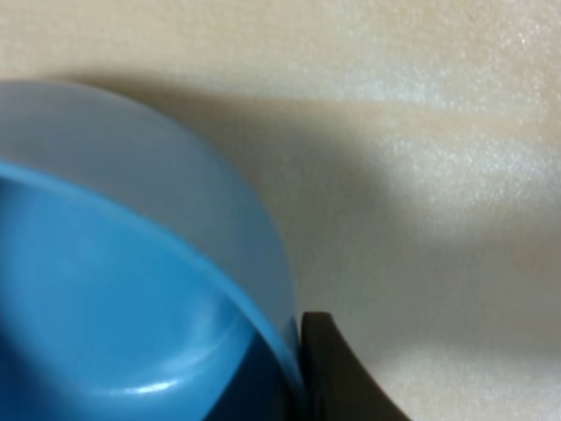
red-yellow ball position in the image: Not in view
the spot at column 196, row 60 depth value (millimeters): 126
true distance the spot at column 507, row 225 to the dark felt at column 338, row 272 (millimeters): Not in the image
depth at the bowl at column 122, row 295 (millimeters): 148
